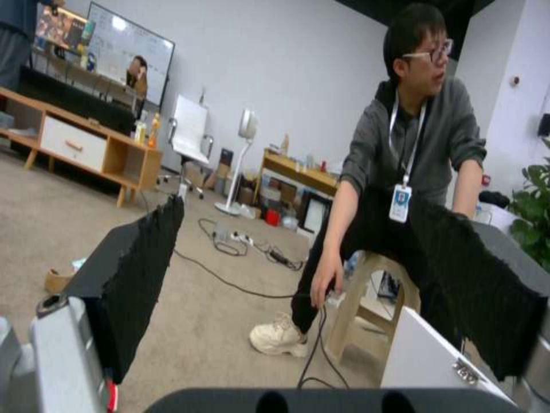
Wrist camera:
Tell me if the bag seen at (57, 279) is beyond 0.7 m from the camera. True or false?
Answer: true
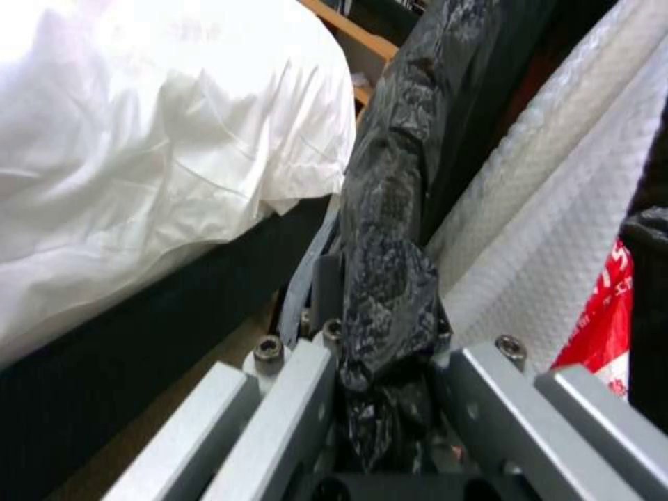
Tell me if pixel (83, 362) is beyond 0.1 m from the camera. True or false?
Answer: true
